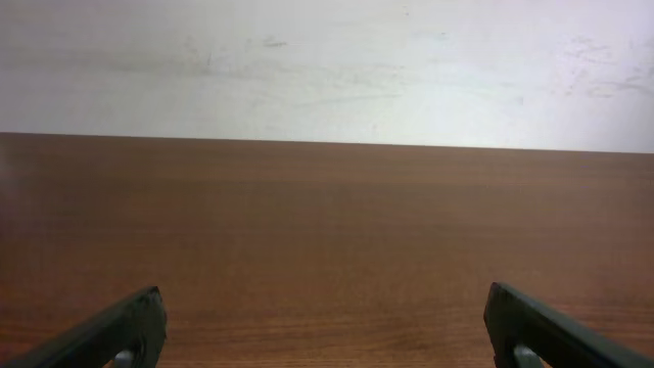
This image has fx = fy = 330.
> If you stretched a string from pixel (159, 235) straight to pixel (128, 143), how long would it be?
28.4 cm
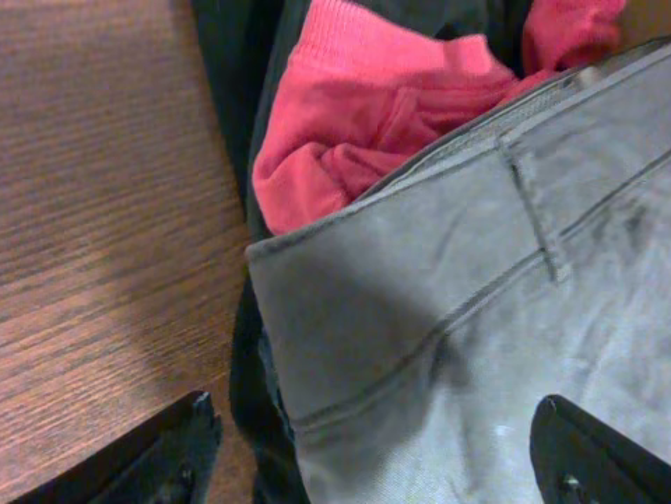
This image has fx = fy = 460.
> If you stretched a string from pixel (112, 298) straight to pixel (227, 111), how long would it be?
7.4 cm
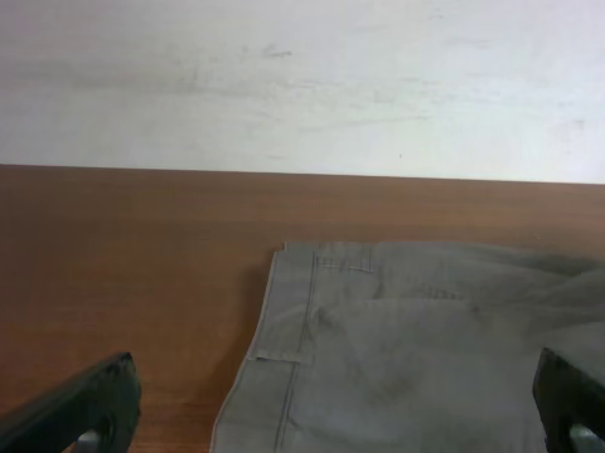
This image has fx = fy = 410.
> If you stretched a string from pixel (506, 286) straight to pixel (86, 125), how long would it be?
58.4 cm
